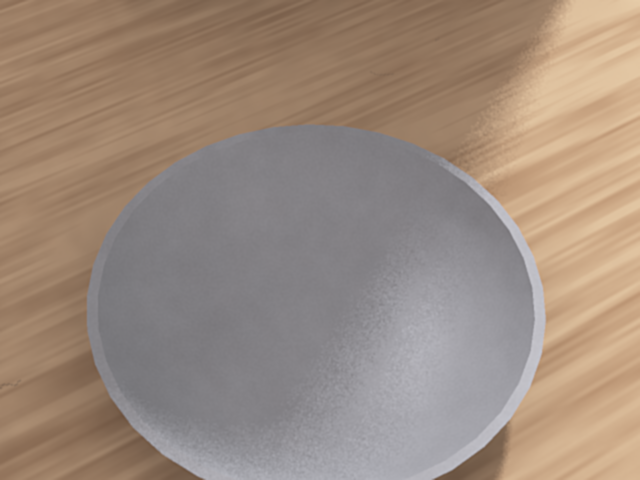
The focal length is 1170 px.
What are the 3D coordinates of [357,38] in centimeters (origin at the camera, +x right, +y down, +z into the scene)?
(1.4, -7.3, 42.7)

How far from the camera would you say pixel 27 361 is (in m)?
0.340

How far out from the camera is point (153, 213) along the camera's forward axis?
1.147ft

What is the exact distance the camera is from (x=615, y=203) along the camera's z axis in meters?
0.382

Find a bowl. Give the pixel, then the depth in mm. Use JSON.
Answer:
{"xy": [315, 309], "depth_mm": 349}

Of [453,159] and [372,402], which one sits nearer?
[372,402]

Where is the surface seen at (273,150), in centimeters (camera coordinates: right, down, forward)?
(-1.5, -2.8, 36.6)

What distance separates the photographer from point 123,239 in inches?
13.40

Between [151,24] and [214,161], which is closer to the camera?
[214,161]

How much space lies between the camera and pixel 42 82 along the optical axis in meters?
0.409

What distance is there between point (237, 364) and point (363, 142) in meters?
0.081

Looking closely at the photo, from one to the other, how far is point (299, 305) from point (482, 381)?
60mm

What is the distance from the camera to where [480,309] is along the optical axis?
34.3 centimetres

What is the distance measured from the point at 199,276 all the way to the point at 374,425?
0.071m

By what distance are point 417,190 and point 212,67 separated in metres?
0.098

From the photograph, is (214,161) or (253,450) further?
(214,161)

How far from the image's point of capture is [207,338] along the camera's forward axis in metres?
0.342

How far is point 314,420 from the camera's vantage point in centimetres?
32.6
